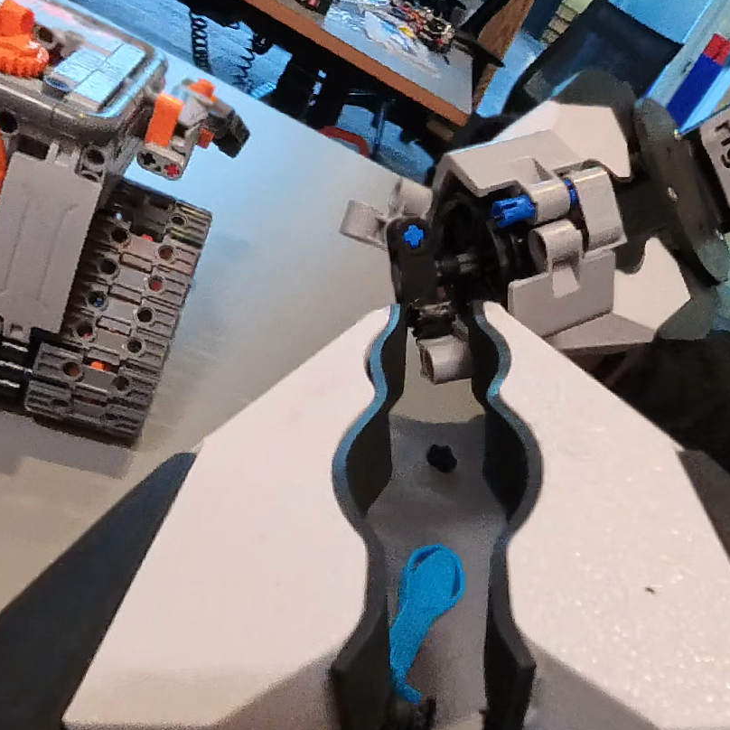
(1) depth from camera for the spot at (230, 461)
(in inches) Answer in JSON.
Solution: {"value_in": 3.7}
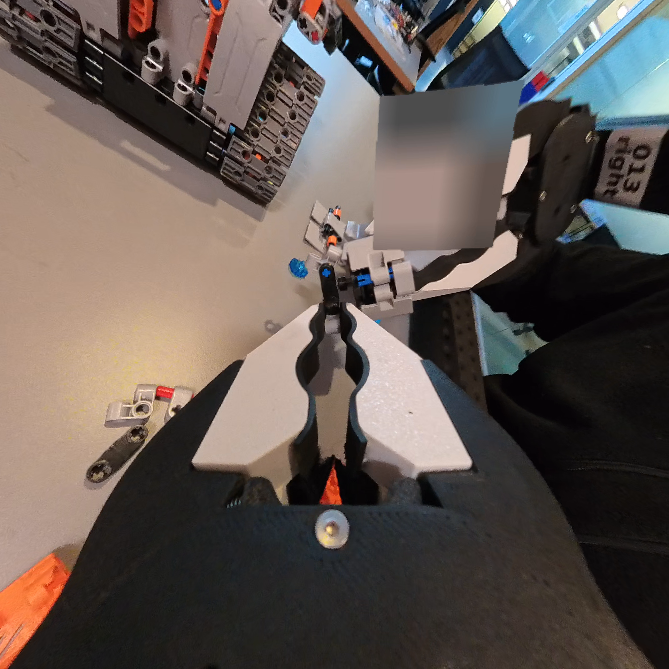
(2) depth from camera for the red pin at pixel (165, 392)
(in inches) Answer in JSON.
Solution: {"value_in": 5.0}
